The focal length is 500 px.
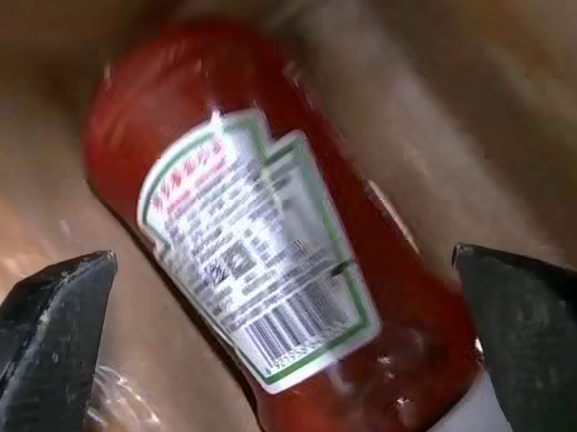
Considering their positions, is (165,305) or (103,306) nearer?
(103,306)

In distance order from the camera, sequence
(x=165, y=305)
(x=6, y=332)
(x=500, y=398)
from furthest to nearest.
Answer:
(x=165, y=305), (x=500, y=398), (x=6, y=332)

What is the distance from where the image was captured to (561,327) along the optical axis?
7.6cm

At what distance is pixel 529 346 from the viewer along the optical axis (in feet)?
0.27

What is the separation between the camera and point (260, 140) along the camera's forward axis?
11.2cm

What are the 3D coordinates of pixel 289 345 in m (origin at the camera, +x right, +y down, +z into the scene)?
(0.000, 0.030, 0.115)

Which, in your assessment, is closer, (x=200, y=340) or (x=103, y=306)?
(x=103, y=306)

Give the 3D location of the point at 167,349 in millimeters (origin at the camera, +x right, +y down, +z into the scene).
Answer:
(-31, 34, 125)

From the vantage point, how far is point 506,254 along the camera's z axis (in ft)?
0.32

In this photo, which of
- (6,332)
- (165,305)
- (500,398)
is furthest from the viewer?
(165,305)

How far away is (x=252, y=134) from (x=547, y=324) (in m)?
0.07

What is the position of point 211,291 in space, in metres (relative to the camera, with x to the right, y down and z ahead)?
(-0.018, 0.018, 0.117)

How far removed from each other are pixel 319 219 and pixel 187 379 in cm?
5.4

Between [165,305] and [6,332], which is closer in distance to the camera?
[6,332]

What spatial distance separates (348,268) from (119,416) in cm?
6.2

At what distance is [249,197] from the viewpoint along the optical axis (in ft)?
0.37

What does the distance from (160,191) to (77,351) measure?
0.05 m

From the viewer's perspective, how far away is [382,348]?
0.11m

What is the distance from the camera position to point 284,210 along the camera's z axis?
4.40 inches

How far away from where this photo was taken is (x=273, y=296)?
113 millimetres

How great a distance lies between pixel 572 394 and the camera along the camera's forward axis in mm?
74

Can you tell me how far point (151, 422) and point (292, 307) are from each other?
4.3 cm
